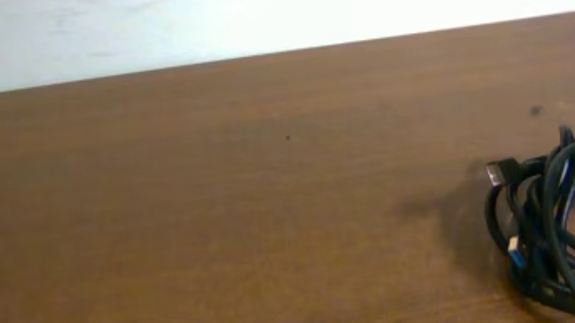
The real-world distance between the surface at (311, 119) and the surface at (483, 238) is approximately 187 mm.
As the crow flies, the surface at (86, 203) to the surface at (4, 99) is 240 mm.
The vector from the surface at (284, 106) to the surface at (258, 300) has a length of 242 mm.
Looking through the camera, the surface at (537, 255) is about 306 mm away.
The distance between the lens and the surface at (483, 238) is 355 mm.
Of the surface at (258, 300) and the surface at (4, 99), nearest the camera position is the surface at (258, 300).
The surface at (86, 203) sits 389 mm from the camera.
